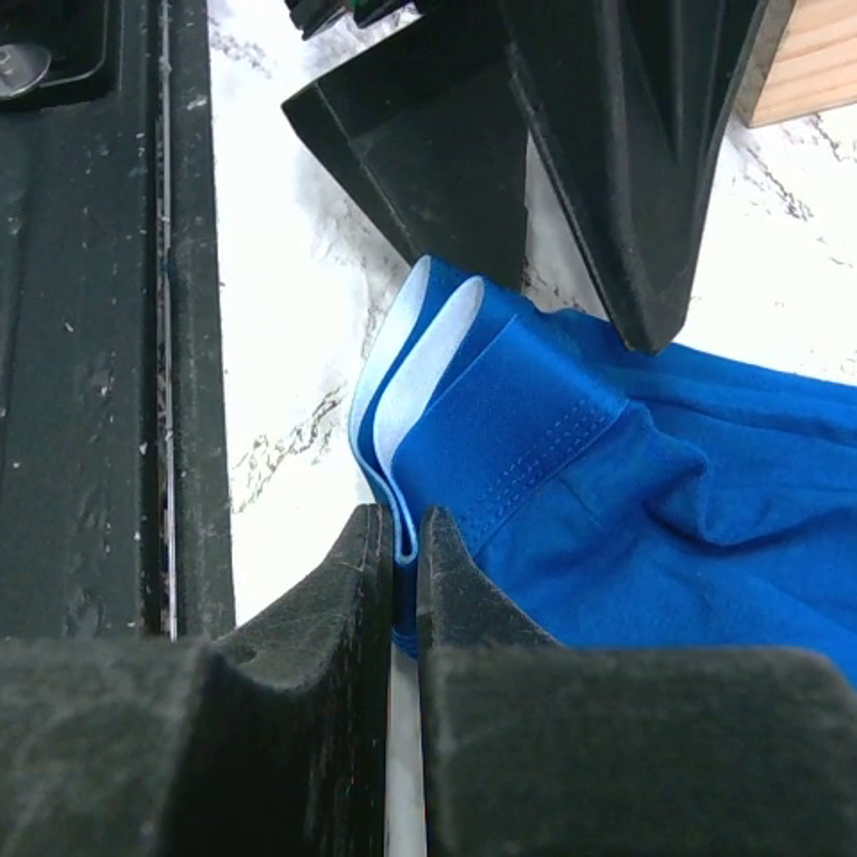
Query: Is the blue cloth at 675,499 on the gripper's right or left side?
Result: right
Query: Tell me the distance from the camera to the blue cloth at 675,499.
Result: around 14.8 centimetres
